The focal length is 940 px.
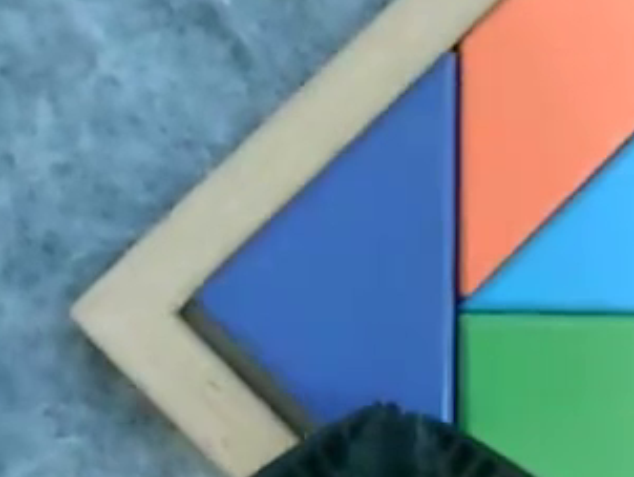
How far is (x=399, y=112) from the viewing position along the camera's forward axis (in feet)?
0.42

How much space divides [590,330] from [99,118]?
0.07 metres

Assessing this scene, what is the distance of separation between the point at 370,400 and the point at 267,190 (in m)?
0.03

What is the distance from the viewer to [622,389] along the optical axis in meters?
0.12

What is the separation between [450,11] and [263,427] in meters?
0.06

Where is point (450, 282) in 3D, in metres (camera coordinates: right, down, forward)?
(0.018, 0.006, 0.125)

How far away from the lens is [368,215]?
127 mm

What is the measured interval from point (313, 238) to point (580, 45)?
0.147ft

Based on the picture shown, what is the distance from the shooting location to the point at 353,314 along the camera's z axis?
126mm

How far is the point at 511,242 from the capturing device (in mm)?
125

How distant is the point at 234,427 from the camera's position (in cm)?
12.7

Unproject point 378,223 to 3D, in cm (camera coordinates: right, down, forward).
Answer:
(0.8, -0.2, 12.7)

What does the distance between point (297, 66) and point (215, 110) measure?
0.01 metres

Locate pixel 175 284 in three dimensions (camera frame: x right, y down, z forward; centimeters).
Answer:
(-1.8, 0.6, 12.8)

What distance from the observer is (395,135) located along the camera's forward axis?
0.417 feet

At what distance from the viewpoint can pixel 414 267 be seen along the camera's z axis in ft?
0.41

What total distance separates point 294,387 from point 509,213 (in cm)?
3.7

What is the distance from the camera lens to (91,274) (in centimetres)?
13.7
